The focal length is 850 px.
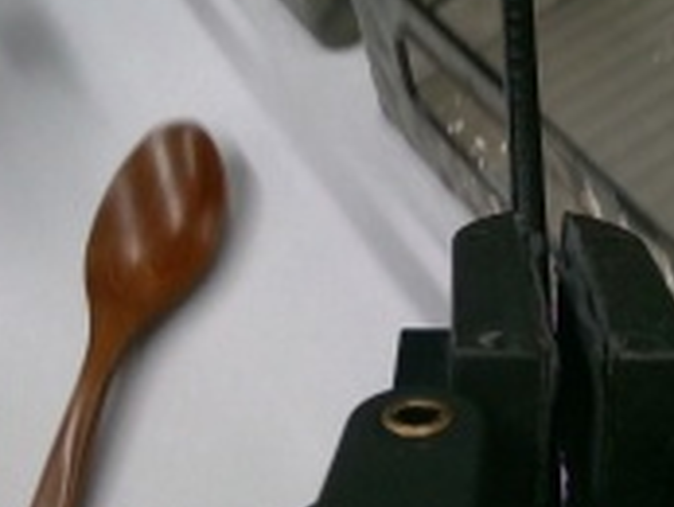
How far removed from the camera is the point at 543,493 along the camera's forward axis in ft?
0.25

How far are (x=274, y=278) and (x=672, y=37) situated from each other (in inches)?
6.15

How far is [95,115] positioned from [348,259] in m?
0.12

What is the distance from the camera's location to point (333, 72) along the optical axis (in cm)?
30.1

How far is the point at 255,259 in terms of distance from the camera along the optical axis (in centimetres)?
26.3

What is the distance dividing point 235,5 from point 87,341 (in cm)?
14.6

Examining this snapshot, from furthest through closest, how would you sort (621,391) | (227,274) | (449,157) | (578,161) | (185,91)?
(185,91) → (227,274) → (449,157) → (578,161) → (621,391)

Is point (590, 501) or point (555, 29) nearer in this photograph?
point (590, 501)

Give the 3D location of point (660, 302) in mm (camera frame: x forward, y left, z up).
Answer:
(76, -30, -5)

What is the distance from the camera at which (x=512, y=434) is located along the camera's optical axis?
0.240ft

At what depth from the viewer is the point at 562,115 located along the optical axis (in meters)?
0.27

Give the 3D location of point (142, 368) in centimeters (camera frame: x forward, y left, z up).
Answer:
(25.0, 5.3, -3.2)

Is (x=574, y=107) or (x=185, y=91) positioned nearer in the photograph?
(x=574, y=107)

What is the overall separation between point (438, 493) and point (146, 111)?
0.885 ft

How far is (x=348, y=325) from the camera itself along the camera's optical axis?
242 mm

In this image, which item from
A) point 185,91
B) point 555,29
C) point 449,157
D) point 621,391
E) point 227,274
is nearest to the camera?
point 621,391

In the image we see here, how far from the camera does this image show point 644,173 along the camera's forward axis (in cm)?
24.7

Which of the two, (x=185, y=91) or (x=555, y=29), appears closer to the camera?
(x=555, y=29)

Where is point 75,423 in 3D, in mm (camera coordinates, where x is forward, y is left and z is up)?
(232, 66, -44)

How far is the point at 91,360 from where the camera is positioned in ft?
0.79

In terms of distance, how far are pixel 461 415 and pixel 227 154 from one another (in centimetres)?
23.1

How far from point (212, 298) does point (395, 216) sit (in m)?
0.06

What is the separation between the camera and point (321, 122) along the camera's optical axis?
289 millimetres
